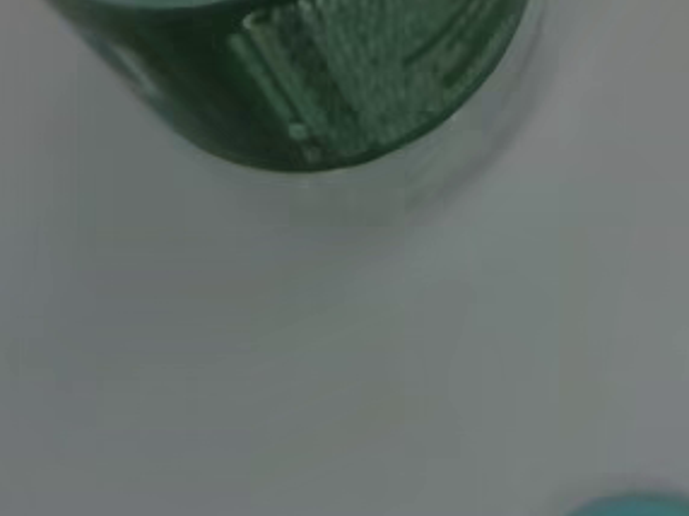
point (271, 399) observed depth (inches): 8.4
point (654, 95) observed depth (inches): 8.4
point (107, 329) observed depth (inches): 8.7
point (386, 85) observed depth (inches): 6.7
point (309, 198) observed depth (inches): 8.7
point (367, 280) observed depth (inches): 8.5
